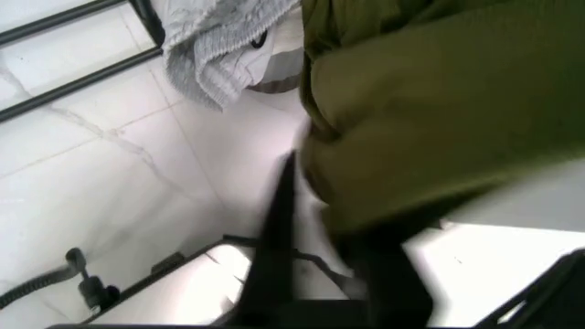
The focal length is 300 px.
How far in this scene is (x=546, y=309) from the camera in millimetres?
233

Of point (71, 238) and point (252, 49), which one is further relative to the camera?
point (71, 238)

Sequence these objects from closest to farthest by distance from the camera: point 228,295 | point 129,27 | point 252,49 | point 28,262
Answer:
1. point 252,49
2. point 228,295
3. point 28,262
4. point 129,27

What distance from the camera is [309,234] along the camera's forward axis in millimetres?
701

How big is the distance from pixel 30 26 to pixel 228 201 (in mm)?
535

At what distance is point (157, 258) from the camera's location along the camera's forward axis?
61.2cm

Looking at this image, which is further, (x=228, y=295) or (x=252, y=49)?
(x=228, y=295)

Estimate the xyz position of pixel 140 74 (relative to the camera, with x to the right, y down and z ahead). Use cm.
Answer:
(-33.0, -20.0, 64.6)

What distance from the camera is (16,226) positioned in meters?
0.56

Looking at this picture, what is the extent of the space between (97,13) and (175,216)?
0.47 metres

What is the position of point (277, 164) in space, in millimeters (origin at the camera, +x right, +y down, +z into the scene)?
(-31, -3, 695)

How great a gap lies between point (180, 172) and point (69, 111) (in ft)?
0.84

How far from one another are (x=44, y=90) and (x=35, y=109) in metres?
0.04

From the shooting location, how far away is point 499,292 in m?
0.83

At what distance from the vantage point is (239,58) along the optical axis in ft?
0.85

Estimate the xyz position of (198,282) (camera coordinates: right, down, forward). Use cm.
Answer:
(-12.4, 15.9, 39.9)

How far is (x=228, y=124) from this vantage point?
680mm

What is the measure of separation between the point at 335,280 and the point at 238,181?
318 millimetres

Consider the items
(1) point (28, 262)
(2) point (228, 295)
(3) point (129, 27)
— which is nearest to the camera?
(2) point (228, 295)

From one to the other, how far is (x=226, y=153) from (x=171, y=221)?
188 mm

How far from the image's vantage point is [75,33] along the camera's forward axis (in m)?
0.62

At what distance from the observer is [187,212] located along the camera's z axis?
63.6cm
